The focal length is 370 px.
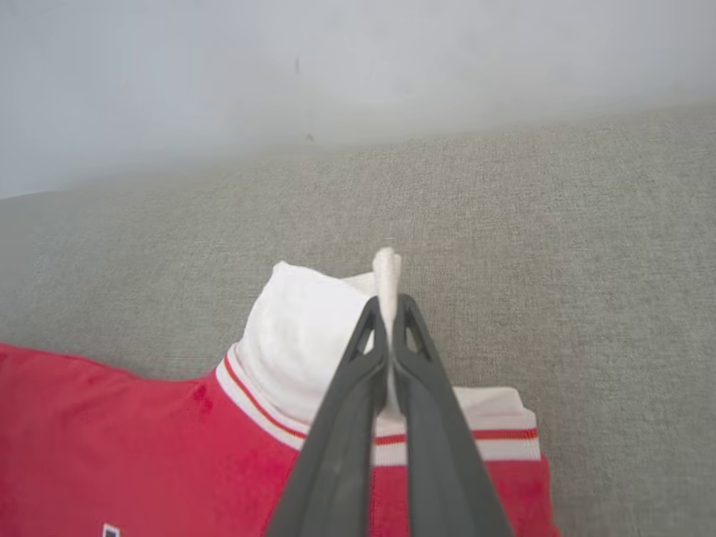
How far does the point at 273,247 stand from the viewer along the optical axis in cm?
24.7

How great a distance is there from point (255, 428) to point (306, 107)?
1.244 ft

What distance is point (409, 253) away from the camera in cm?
21.5

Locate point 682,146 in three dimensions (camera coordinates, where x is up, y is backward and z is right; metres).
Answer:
(0.081, -0.212, 0.213)

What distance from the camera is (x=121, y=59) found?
428mm

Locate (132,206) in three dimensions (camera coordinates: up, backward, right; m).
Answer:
(0.052, -0.321, -0.185)

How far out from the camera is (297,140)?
1.614ft

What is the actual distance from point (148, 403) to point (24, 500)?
0.079 metres

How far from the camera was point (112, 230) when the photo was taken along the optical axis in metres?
0.307

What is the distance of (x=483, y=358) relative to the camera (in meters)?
0.169

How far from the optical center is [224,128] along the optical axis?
49.5 centimetres

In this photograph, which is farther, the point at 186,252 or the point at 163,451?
the point at 186,252

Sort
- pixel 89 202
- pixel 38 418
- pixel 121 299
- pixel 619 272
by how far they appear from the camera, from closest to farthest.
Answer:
pixel 619 272
pixel 38 418
pixel 121 299
pixel 89 202

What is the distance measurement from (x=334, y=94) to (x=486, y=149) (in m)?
0.234

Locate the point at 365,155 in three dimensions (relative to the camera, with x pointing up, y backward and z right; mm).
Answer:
(87, -283, 6)

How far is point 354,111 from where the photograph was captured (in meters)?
0.438

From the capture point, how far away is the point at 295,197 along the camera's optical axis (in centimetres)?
27.3

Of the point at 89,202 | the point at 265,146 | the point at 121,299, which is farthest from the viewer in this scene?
the point at 265,146

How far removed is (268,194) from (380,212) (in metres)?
0.094

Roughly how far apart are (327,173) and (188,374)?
163 mm

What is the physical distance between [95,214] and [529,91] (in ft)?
1.425

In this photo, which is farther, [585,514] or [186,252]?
[186,252]

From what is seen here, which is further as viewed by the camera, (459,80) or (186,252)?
(459,80)
